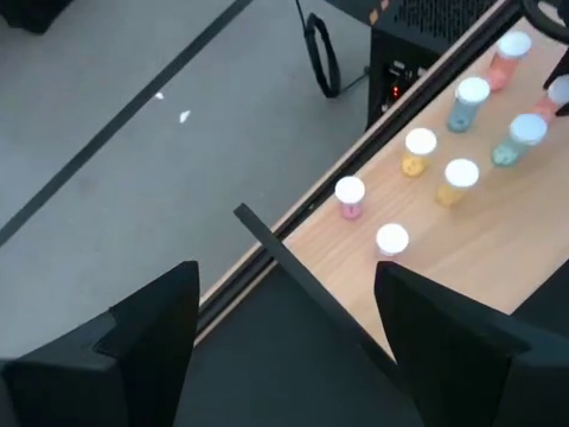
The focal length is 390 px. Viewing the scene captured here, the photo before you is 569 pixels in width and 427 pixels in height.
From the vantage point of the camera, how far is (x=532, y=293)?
1.314ft

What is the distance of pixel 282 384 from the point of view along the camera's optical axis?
0.410 meters

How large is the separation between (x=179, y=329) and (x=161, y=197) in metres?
1.492

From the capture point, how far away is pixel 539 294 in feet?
1.311

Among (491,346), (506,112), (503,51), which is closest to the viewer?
(491,346)

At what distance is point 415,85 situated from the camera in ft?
1.593

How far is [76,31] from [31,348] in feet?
5.050

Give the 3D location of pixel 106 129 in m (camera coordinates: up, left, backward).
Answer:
(0.374, 0.798, -1.652)

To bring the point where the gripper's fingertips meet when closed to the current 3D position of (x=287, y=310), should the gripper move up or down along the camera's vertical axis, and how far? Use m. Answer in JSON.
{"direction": "down", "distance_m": 0.089}

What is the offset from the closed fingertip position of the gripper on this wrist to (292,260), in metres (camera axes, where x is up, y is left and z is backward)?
(-0.014, -0.004, -0.170)

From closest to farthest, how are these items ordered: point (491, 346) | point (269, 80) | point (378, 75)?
point (491, 346) < point (378, 75) < point (269, 80)

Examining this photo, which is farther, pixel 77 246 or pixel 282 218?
pixel 77 246

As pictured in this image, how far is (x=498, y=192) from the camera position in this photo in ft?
1.300

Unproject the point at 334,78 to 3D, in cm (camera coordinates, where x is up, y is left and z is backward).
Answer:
(50.5, -18.5, -146.4)

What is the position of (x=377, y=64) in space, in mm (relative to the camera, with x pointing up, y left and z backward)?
(370, -229, -978)

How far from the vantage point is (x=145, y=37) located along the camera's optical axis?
5.831ft

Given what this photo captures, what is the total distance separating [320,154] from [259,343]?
3.554 ft

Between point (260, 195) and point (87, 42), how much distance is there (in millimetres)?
1266

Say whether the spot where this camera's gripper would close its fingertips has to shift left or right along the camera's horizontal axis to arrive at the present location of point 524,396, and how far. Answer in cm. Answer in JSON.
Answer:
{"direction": "right", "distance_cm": 3.4}

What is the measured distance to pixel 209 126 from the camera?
1559 millimetres

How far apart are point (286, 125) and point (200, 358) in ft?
3.885

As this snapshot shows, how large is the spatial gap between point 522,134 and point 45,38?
2.304 meters

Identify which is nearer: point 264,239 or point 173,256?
point 264,239

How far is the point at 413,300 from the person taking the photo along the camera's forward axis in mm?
88

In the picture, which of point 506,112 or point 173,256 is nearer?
point 506,112

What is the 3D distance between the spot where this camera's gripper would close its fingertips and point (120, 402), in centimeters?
6.0

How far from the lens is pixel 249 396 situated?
412 millimetres
